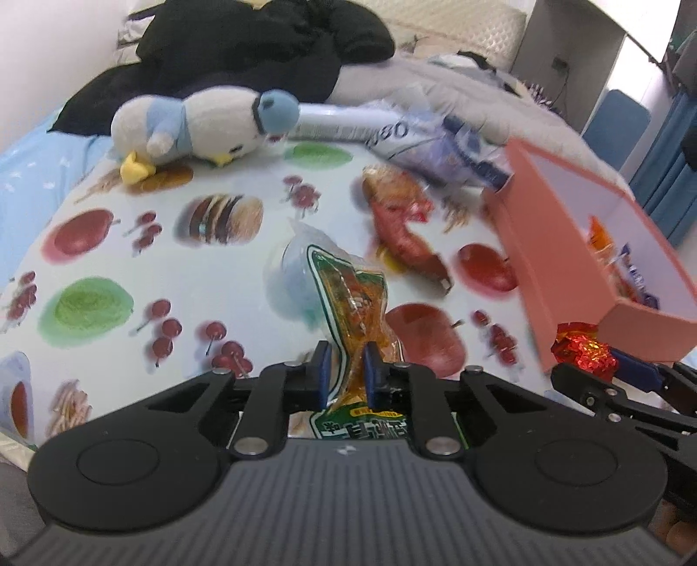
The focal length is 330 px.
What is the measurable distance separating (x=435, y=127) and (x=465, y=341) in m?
0.32

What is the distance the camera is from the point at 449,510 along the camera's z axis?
0.04 metres

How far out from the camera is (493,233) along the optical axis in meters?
0.45

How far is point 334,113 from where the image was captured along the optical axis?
0.49 m

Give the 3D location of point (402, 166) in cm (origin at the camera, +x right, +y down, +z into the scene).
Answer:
(8.9, -17.5, 50.5)

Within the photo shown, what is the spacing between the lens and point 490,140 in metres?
0.70

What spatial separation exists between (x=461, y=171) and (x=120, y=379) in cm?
46.6

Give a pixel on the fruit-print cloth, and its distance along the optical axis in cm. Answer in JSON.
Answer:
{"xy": [131, 244], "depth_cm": 30.1}

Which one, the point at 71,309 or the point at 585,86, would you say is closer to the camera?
the point at 71,309

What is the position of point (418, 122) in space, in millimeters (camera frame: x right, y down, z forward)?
(112, -240, 469)

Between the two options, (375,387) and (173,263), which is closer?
(375,387)

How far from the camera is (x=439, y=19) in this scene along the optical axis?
1.40 meters

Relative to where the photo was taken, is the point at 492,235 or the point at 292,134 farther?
the point at 292,134

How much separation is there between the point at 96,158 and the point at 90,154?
0.077 feet

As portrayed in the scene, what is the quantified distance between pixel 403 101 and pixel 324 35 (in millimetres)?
290

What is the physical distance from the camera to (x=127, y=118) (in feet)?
1.04

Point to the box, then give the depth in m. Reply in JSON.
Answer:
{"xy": [562, 244], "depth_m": 0.296}

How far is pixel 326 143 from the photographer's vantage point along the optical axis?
52.0 cm

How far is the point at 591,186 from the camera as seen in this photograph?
1.533 feet
